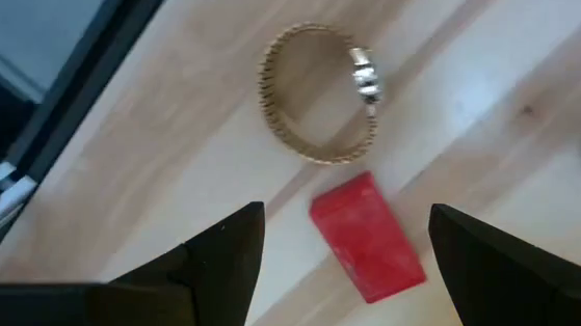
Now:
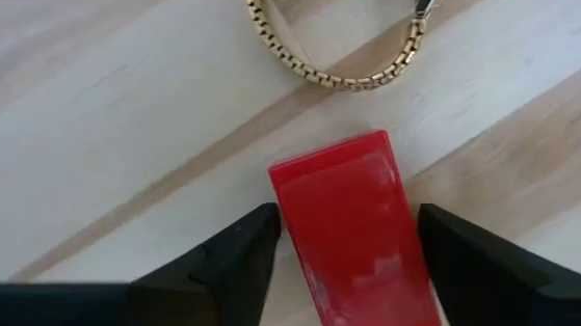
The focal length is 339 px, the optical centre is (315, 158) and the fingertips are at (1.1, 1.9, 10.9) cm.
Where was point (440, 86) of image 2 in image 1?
[401, 137]
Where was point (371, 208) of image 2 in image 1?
[372, 222]
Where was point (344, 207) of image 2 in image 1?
[354, 226]
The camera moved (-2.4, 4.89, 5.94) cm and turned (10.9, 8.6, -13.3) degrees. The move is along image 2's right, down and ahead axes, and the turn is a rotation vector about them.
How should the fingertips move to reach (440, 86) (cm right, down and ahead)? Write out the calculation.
Match in image 1: (401, 137)
Lens distortion: small
Without the rotation = (401, 137) rotated by (-10.9, -8.6, 13.3) degrees = (344, 215)
Parallax in y = 215 − 86 = 129 px
Pixels from centre = 215 − 158 = 57 px
Depth = (focal length × move down − pixels from centre × move ahead) / parallax = (339 × 4.89 − 57 × 5.94) / 129 = (1657.71 − 338.58) / 129 = 1319.13 / 129 = 10.2 cm
Right of the camera = (x − centre x) × depth / focal length = (440 − 315) × 10.2 / 339 = 3.8 cm
Down from the camera = (y − centre y) × depth / focal length = (86 − 158) × 10.2 / 339 = -2.2 cm
Offset = (right, down, depth) − fingertips = (3.8, -2.2, 10.2) − (1.1, 1.9, 10.9) = (2.7, -4.1, -0.7) cm
Would closing now pinch that exact spot? no
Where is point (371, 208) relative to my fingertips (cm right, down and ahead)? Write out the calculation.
Match in image 1: (372, 222)
Lens distortion: small
Without the rotation = (372, 222) rotated by (-10.9, -8.6, 13.3) degrees = (298, 297)
Parallax in y = 297 − 208 = 89 px
Pixels from centre = 297 − 158 = 139 px
Depth = (focal length × move down − pixels from centre × move ahead) / parallax = (339 × 4.89 − 139 × 5.94) / 89 = (1657.71 − 825.66) / 89 = 832.05 / 89 = 9.3 cm
Right of the camera = (x − centre x) × depth / focal length = (371 − 315) × 9.3 / 339 = 1.5 cm
Down from the camera = (y − centre y) × depth / focal length = (208 − 158) × 9.3 / 339 = 1.4 cm
Offset = (right, down, depth) − fingertips = (1.5, 1.4, 9.3) − (1.1, 1.9, 10.9) = (0.4, -0.5, -1.6) cm
Would closing now pinch that exact spot? yes
